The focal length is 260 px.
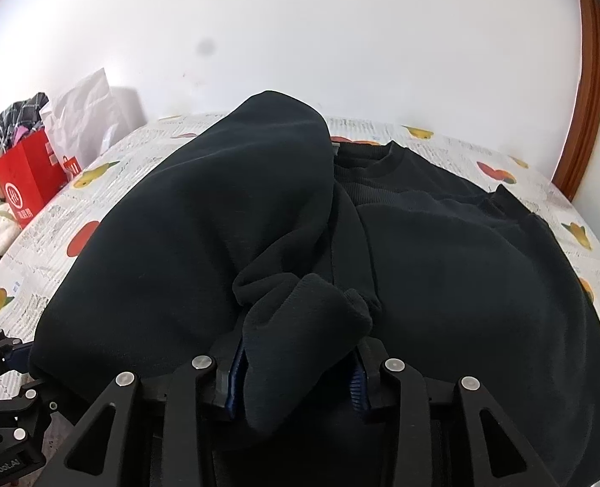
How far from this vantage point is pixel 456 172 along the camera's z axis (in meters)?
0.303

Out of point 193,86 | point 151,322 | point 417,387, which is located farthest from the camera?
point 193,86

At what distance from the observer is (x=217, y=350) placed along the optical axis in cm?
8.3

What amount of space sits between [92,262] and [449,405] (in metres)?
0.149

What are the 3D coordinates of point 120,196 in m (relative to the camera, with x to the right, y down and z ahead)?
(-0.207, -0.055, 0.247)

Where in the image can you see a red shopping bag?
(31, 180)

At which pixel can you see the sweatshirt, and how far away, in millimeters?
[463,265], 144 millimeters

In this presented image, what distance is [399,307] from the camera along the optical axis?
126 mm

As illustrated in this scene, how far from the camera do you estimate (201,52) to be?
0.378 metres

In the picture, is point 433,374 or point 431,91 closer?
point 433,374

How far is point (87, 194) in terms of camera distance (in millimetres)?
255

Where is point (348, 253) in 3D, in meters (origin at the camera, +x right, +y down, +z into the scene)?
(0.026, 0.006, 0.141)

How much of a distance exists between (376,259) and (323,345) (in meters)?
0.080

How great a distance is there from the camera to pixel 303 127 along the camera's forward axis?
19.5cm

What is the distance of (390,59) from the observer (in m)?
0.352

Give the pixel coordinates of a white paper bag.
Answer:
[86, 117]

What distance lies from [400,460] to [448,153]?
1.390ft

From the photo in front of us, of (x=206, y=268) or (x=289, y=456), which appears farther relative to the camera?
(x=206, y=268)

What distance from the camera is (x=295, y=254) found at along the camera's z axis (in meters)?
0.131

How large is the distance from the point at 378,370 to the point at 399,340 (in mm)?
47
